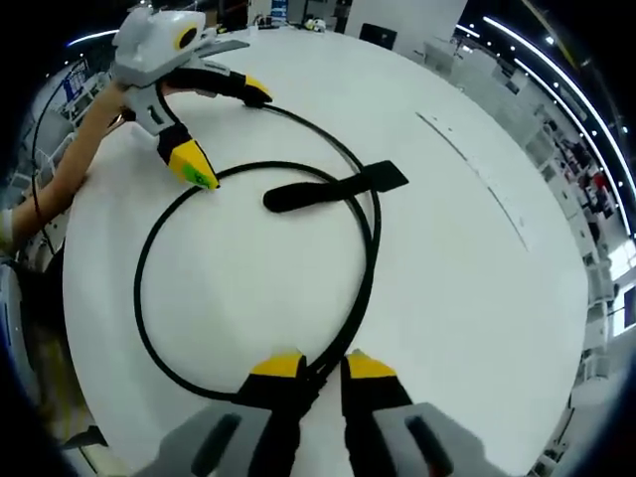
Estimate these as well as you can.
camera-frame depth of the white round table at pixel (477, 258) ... 7 in
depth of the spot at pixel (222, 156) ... 7 in
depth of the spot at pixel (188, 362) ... 4 in
